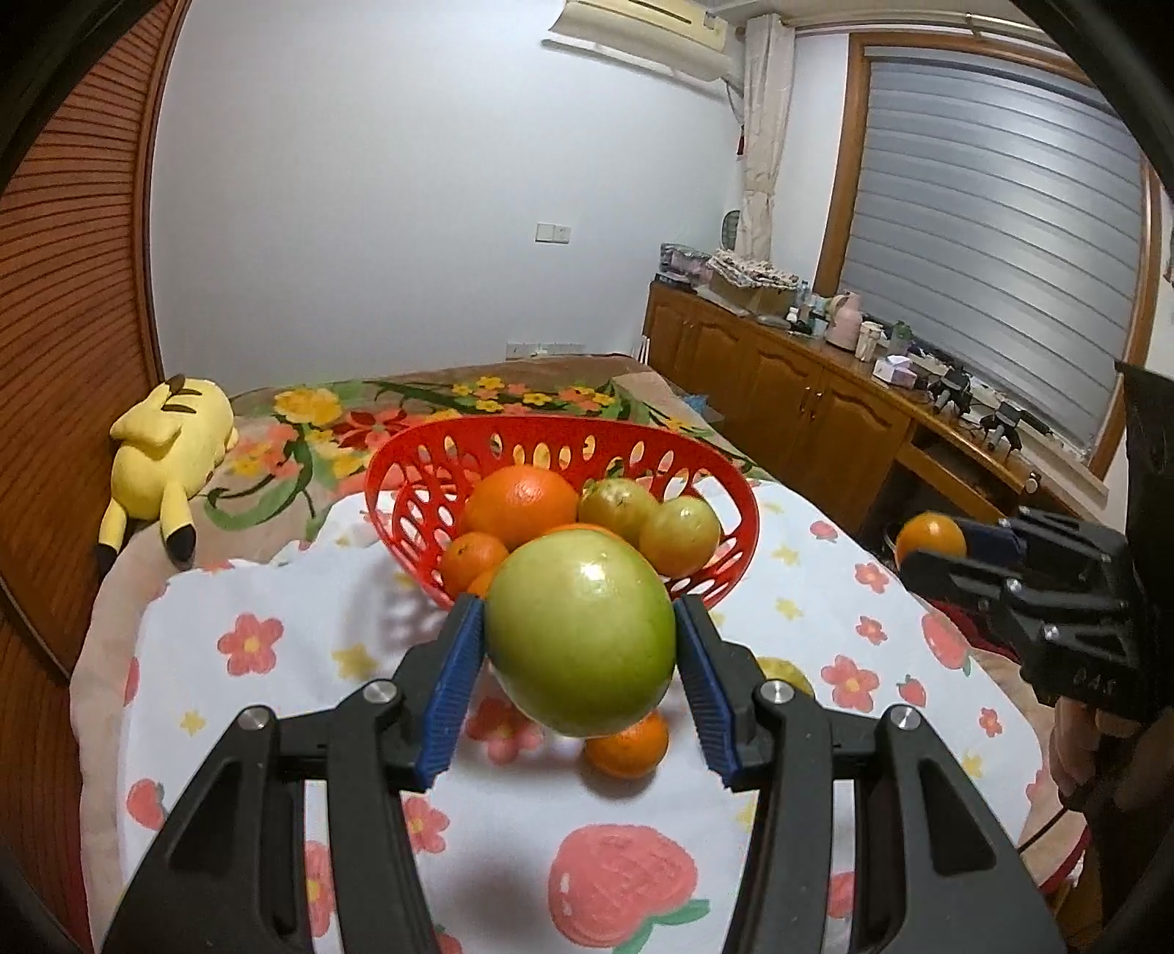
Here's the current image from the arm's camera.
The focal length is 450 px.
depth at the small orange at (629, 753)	7.8 inches.
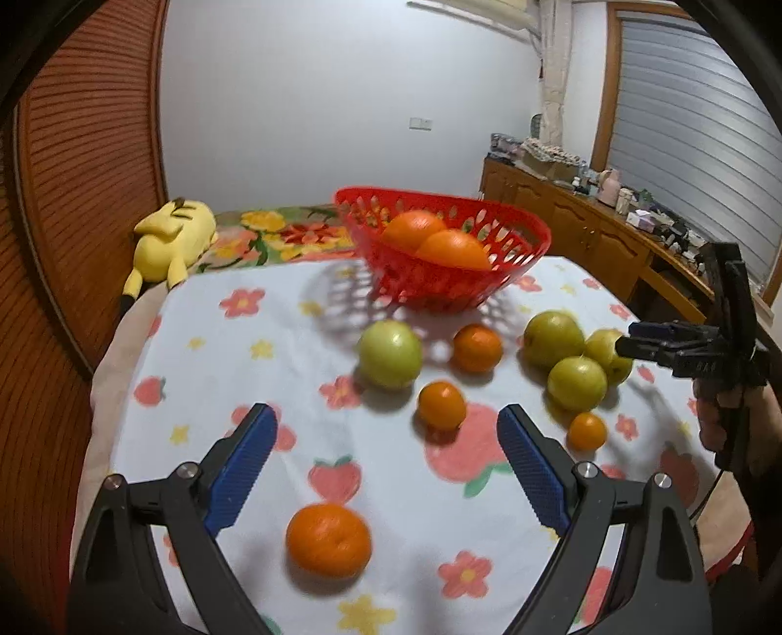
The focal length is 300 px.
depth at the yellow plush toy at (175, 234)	27.1 inches.
